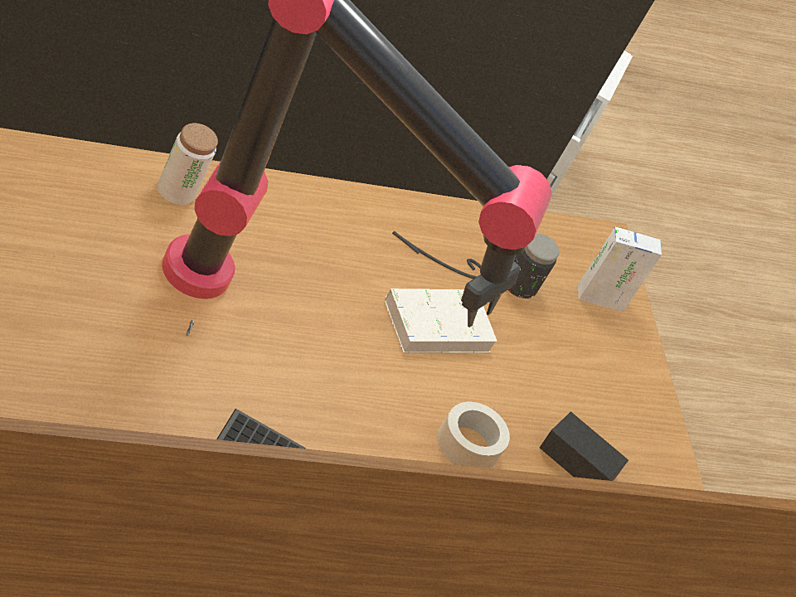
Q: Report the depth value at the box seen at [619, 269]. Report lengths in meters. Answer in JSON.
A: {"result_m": 4.08}
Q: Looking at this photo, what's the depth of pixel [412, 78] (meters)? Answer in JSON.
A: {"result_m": 3.42}
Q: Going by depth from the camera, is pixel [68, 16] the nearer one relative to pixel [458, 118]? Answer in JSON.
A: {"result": false}
